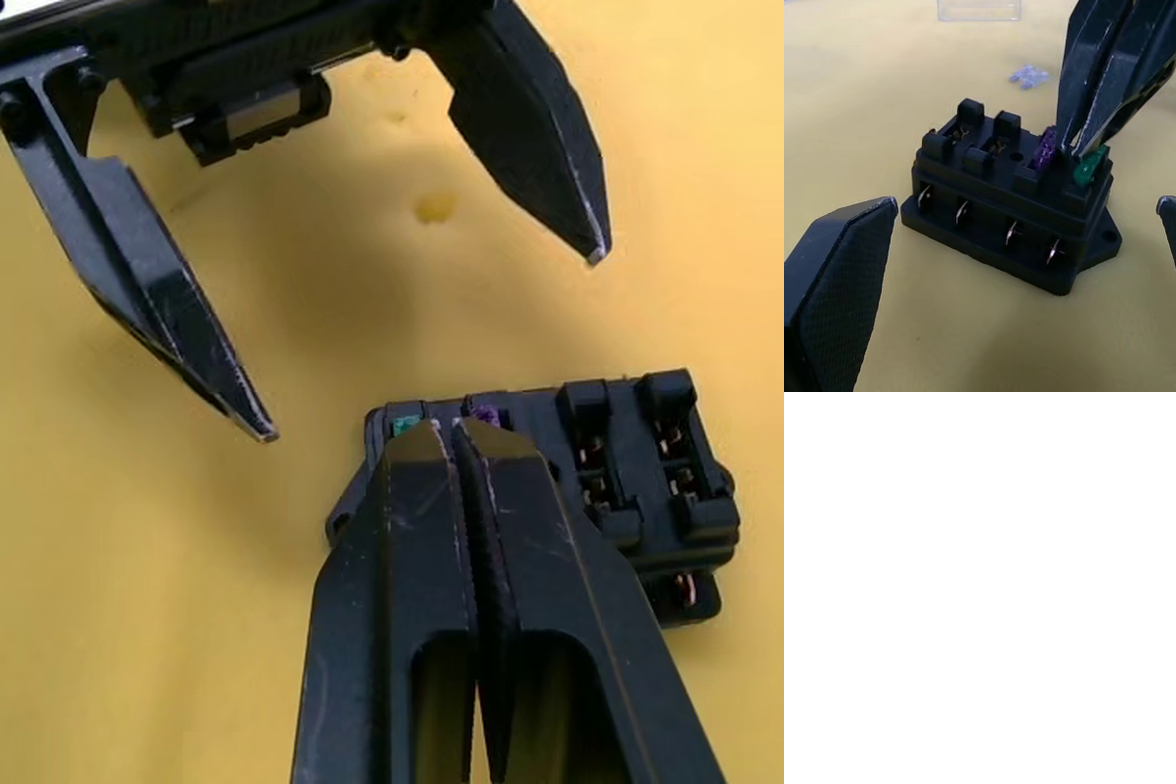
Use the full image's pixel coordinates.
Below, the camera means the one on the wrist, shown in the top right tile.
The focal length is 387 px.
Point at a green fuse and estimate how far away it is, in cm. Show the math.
Location: (1089, 168)
Edge pixels: (1078, 185), (1094, 150)
Size in the image = √((1094 − 1078)² + (185 − 150)²) = 38 px
Physical size ≈ 1.2 cm
Depth = focal length × physical size ÷ size in the image = 387 × 1.2 ÷ 38 = 12.2 cm
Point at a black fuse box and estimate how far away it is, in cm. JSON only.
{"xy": [1010, 224], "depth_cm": 12.8}
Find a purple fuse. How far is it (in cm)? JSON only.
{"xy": [1047, 150], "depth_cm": 12.4}
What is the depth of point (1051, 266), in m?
0.124
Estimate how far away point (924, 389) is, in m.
0.098
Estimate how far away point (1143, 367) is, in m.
0.103
